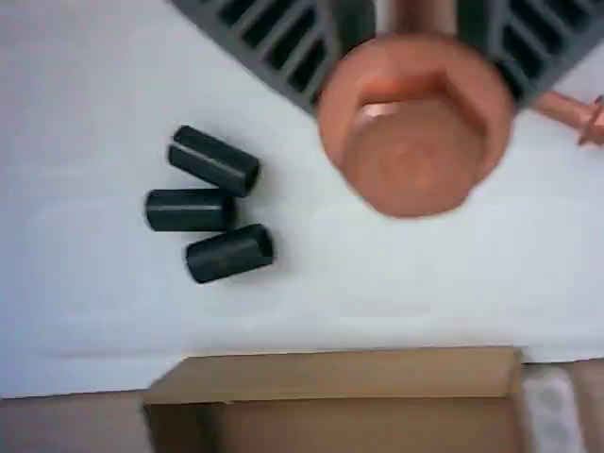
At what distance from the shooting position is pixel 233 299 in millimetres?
346

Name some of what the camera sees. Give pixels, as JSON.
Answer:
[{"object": "held bolt", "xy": [411, 132]}]

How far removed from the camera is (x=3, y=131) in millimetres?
352

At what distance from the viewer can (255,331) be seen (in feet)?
1.134

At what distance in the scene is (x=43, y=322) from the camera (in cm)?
35.2

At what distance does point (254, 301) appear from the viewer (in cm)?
34.6

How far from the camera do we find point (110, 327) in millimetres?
350

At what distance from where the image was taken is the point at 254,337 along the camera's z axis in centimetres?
34.6
